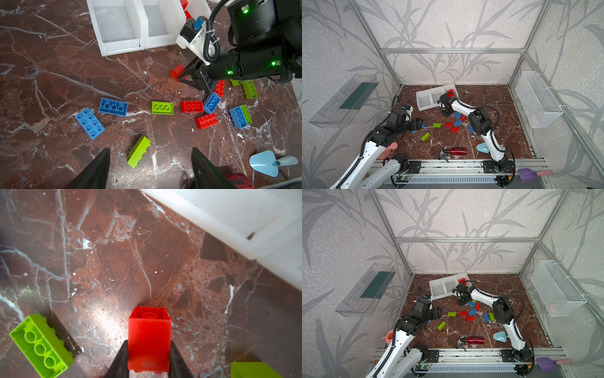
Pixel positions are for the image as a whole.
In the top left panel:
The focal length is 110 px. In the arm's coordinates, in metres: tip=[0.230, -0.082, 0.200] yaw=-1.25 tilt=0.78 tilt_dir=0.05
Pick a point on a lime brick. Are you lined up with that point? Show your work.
Lime brick: at (138, 151)
Where the gripper would land if it went straight down: (130, 136)
Error right in the picture ~ 0.018 m
Error up in the picture ~ -0.027 m
Picture right, in the arm's axes = (cos(yaw), sin(yaw)) = (cos(-1.25), sin(-1.25)) = (0.315, -0.949)
Picture up, in the arm's axes = (-sin(yaw), cos(yaw)) = (0.949, 0.315)
Move = error right * picture right + error up * picture up = 0.018 * (0.315, -0.949) + (-0.027) * (0.949, 0.315) = (-0.020, -0.026) m
Target = tip + move = (0.230, -0.082) + (-0.020, -0.026) = (0.210, -0.108) m
Length of the move = sqrt((-0.020)**2 + (-0.026)**2) = 0.033 m
Lined up (within 0.02 m)? 0.033 >= 0.02, so no
